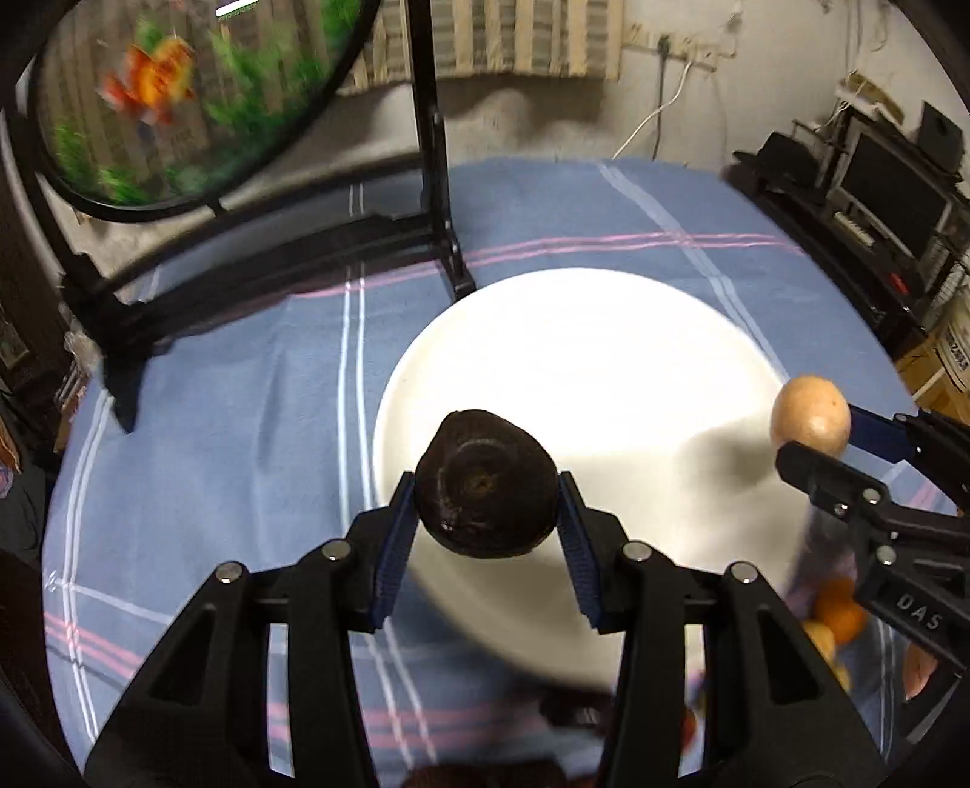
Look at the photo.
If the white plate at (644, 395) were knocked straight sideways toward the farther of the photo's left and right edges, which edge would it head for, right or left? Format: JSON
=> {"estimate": "left"}
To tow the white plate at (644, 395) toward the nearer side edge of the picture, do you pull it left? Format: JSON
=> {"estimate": "no"}
